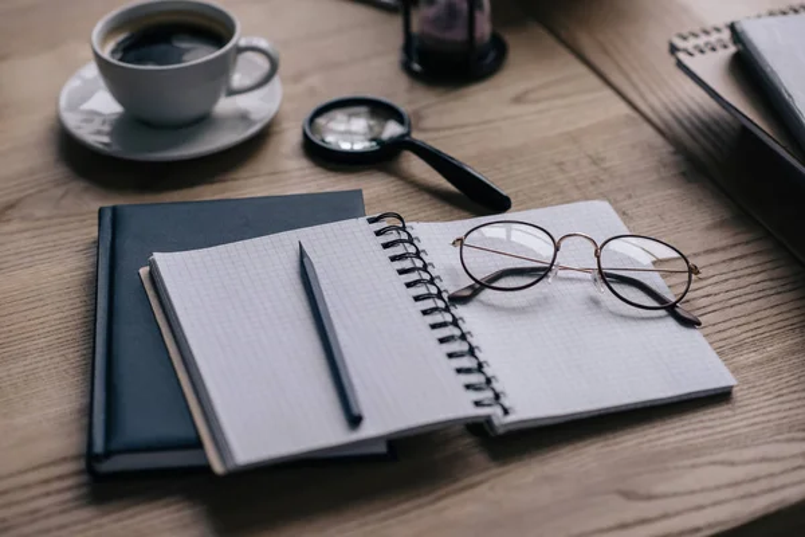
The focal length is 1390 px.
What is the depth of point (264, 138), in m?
0.910
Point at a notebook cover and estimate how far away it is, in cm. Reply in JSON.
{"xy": [136, 336], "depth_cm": 73.2}
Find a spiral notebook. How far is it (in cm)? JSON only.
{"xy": [408, 338], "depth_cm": 72.3}
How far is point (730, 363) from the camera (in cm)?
74.6
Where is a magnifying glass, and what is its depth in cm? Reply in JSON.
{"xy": [384, 142], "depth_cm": 88.7}
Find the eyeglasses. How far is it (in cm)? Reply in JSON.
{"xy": [612, 271], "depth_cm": 78.2}
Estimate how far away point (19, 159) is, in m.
0.889
